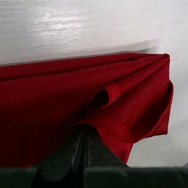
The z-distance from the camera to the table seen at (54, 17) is four inches.
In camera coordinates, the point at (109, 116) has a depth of five inches.
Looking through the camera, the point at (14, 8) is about three inches away.
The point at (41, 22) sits four inches from the camera.
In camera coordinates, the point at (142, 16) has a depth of five inches.
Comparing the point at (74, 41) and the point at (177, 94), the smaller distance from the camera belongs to the point at (74, 41).
